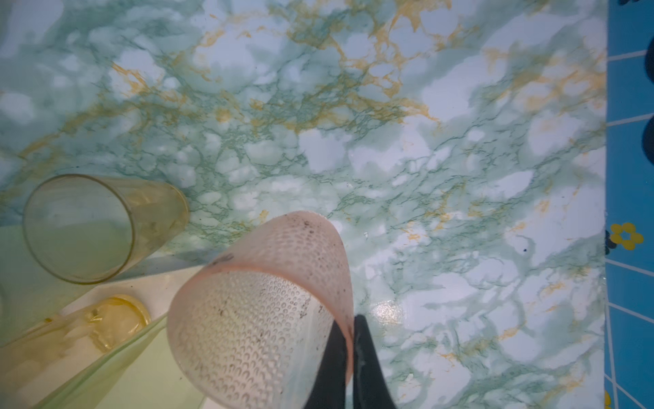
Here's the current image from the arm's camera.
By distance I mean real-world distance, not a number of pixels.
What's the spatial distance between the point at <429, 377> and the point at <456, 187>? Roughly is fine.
211 millimeters
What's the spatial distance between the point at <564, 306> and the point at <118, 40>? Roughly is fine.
544 millimeters
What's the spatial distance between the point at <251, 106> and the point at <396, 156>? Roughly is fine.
155 millimeters
